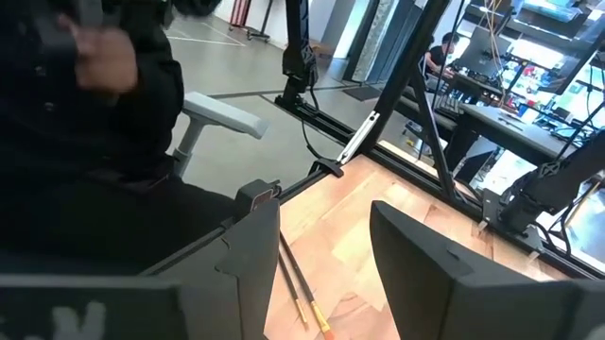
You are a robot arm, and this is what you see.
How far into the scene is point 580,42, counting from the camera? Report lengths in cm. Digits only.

331.9

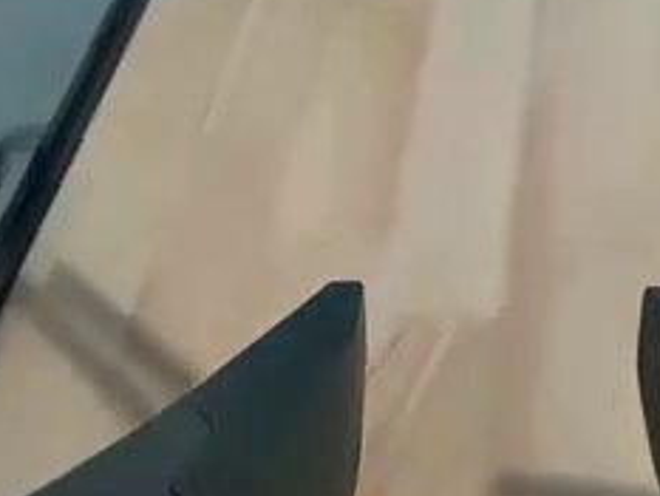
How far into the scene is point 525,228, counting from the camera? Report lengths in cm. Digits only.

33.5

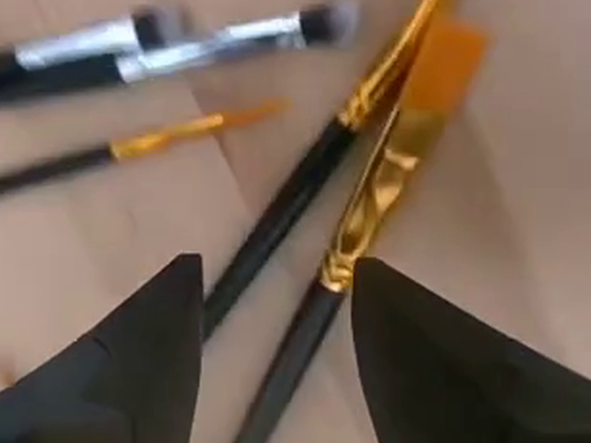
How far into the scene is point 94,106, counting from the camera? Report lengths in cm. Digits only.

14.2

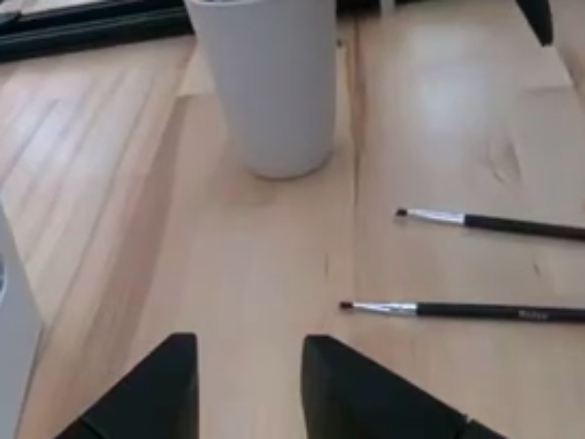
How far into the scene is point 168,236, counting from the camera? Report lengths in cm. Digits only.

41.0

